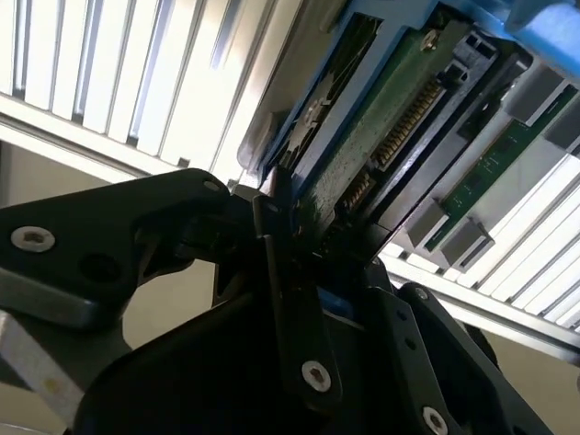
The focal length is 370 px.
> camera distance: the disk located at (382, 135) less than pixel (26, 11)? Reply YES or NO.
YES
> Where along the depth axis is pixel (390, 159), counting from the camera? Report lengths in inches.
approximately 4.1 inches
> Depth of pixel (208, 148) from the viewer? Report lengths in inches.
approximately 11.1 inches
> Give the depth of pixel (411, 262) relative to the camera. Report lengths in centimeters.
approximately 32.8 centimeters
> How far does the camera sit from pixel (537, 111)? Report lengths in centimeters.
approximately 22.5 centimeters
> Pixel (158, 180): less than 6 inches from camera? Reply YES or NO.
YES
